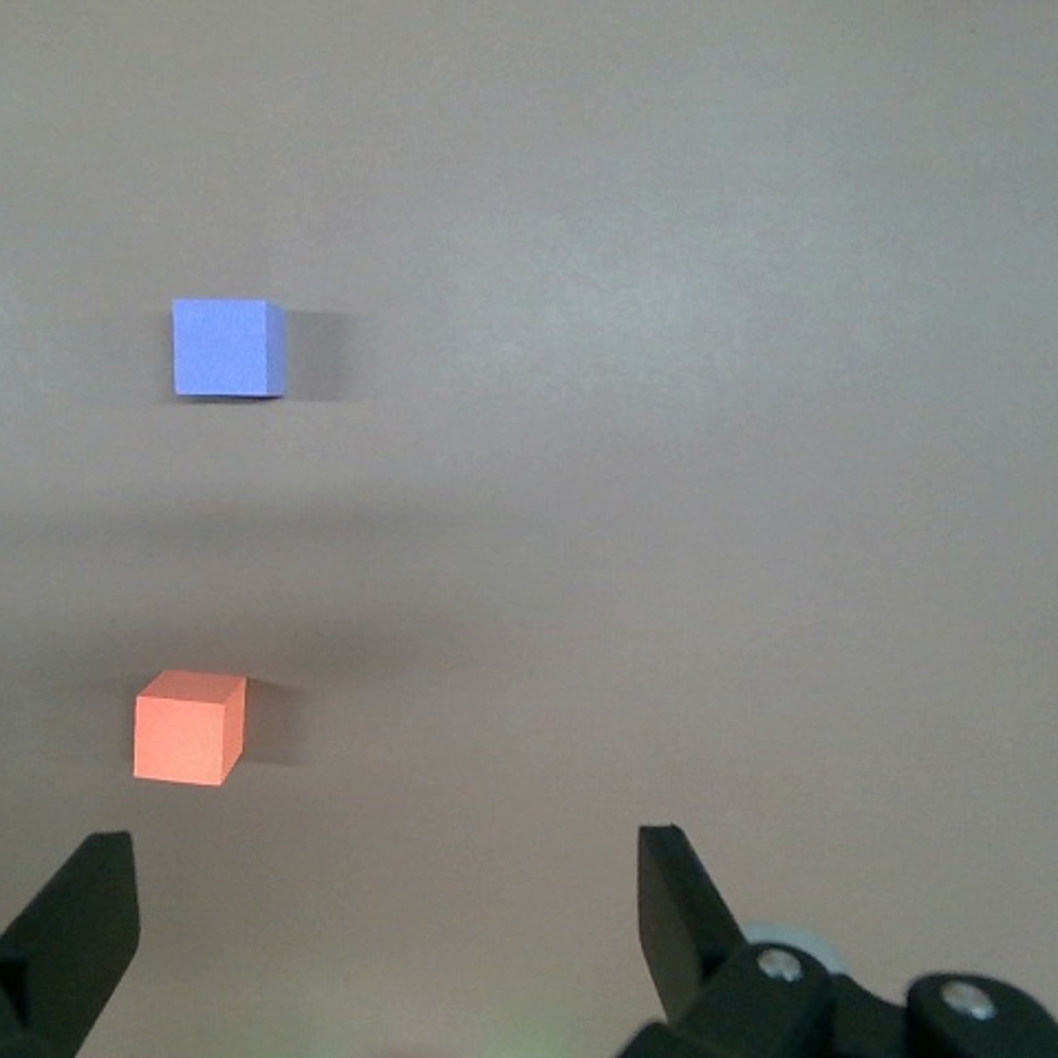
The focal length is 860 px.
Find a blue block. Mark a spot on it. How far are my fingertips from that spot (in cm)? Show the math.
Where the fingertips would meet: pixel (387, 843), depth ~ 16.4 cm
Blue block: pixel (230, 342), depth ~ 54.2 cm
Forward = object depth - fingertip depth = 54.2 - 16.4 = 37.8 cm
Right of the fingertips ~ -12.5 cm
Down from the fingertips ~ -18.0 cm
Distance = sqrt(forward**2 + right**2 + down**2) = sqrt(37.8**2 + (-12.5)**2 + (-18.0)**2) = 43.7 cm
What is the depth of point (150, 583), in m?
0.63
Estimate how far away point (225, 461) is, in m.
0.61
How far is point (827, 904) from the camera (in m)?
0.66
